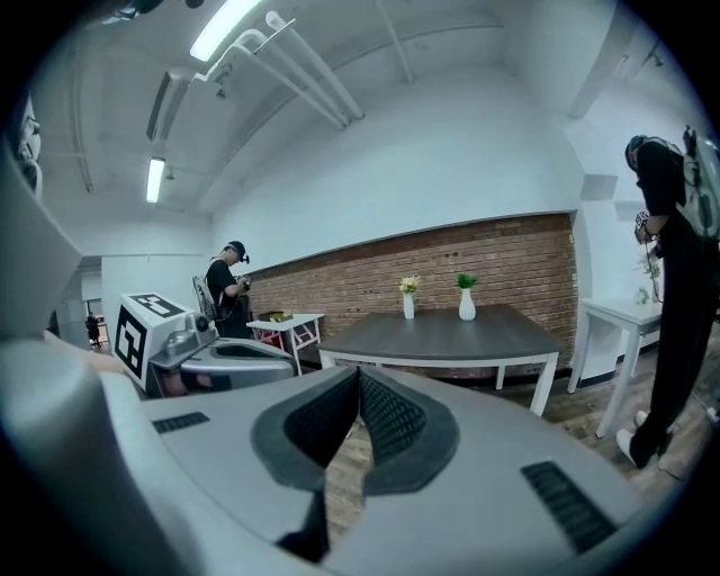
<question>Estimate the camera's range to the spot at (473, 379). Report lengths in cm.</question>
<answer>126.2 centimetres</answer>
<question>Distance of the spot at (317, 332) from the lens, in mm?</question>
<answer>1832 millimetres</answer>
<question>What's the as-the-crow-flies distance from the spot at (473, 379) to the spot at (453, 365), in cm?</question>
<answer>104.7 centimetres</answer>
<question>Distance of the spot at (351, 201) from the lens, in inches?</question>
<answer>59.8 inches</answer>
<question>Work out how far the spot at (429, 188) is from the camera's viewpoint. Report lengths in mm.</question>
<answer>1203 millimetres</answer>
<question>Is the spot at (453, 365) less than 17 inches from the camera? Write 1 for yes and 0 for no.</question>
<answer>0</answer>
